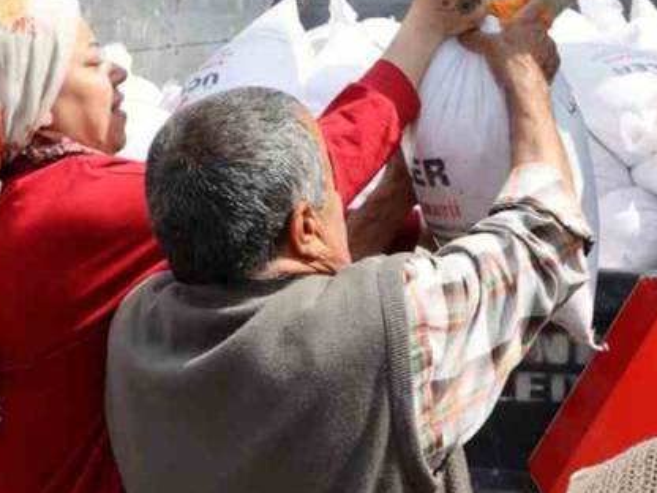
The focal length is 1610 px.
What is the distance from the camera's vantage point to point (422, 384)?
65.3 inches

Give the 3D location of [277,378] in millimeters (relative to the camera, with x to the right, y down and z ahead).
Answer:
(-49, 129, 1614)

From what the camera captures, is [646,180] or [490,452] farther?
[646,180]

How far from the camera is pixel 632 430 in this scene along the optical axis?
2.18 metres

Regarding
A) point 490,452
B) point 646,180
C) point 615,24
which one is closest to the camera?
point 490,452

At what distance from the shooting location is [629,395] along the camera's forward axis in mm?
2186

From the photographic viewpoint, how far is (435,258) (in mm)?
1736

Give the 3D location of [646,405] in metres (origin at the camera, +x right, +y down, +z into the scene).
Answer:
(0.43, 0.22, 2.18)

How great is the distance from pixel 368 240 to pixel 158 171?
57 centimetres

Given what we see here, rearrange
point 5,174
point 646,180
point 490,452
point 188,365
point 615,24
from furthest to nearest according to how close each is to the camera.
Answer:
point 615,24, point 646,180, point 490,452, point 5,174, point 188,365

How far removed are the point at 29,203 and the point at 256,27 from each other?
1.37m

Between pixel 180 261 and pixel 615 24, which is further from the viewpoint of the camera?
pixel 615 24

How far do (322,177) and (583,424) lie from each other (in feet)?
2.32

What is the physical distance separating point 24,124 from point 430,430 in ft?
1.98

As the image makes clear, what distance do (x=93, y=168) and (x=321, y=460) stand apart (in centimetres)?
47

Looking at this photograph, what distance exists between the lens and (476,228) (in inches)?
72.2

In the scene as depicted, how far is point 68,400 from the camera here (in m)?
1.83

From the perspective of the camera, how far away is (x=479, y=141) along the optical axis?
2.04 metres

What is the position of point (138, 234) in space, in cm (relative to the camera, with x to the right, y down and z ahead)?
(-21, -1, 183)

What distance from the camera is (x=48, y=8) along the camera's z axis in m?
1.91

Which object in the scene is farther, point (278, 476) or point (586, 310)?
point (586, 310)

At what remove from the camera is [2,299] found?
1.85 metres

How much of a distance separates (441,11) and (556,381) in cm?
55
